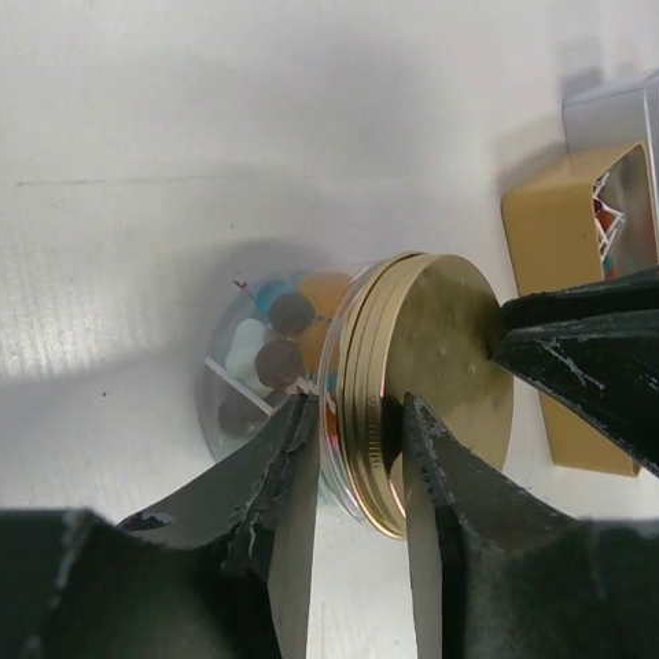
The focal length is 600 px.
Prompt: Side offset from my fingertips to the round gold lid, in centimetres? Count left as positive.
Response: -1.7

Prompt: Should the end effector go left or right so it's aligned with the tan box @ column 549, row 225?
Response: right

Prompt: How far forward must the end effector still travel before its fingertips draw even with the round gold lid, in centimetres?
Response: 1.8

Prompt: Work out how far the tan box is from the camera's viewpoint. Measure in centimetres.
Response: 30.7

